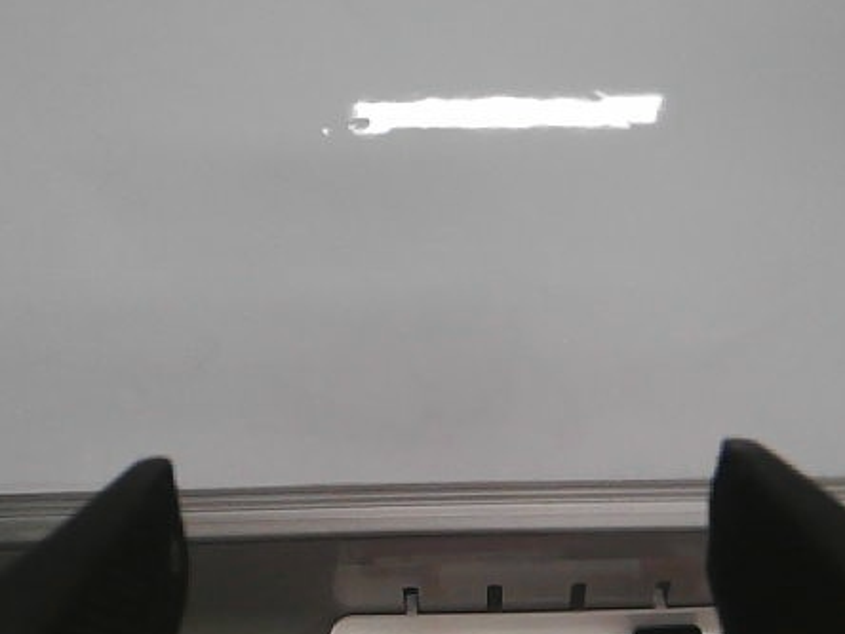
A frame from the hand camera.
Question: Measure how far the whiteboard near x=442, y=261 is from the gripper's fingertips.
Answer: 8.4 inches.

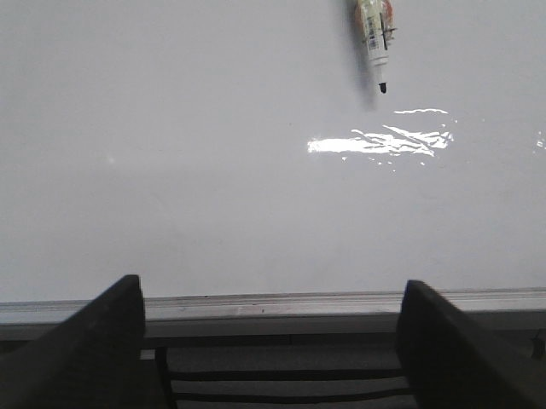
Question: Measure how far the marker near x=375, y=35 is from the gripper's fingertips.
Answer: 10.3 inches.

